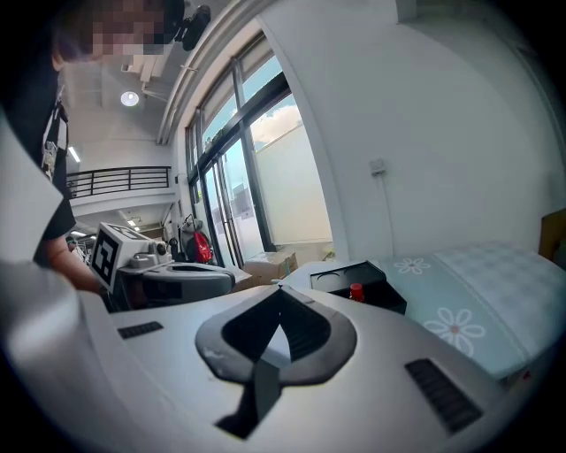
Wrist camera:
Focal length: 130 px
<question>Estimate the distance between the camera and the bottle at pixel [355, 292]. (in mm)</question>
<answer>262</answer>
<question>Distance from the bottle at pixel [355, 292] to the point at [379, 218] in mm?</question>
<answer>620</answer>
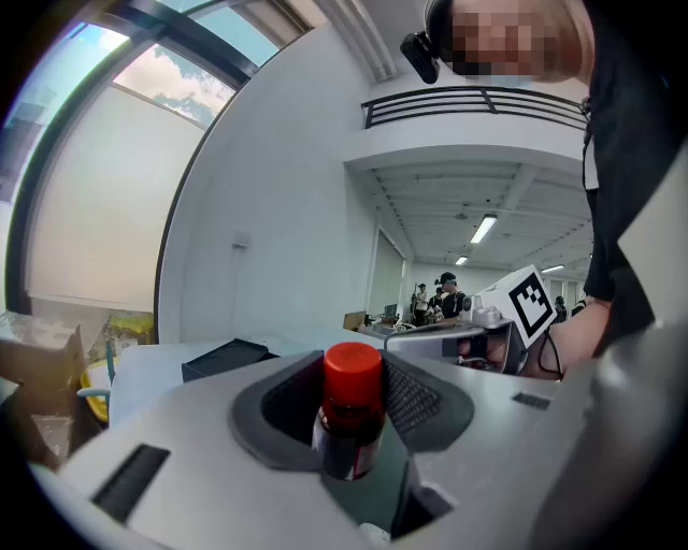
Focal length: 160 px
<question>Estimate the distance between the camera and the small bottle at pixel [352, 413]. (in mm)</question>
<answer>90</answer>
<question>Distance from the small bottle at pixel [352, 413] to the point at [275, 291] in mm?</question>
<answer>1063</answer>
